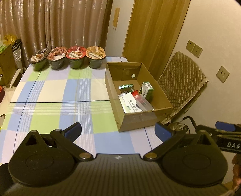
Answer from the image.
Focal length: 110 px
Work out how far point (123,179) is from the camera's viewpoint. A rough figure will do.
~4 centimetres
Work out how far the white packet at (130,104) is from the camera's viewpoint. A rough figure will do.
~46 centimetres
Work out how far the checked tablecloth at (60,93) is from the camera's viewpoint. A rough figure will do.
~53 centimetres
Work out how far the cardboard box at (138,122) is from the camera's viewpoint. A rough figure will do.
~42 centimetres
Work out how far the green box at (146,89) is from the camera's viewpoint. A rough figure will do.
~50 centimetres
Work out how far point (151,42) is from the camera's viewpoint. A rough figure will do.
~85 centimetres
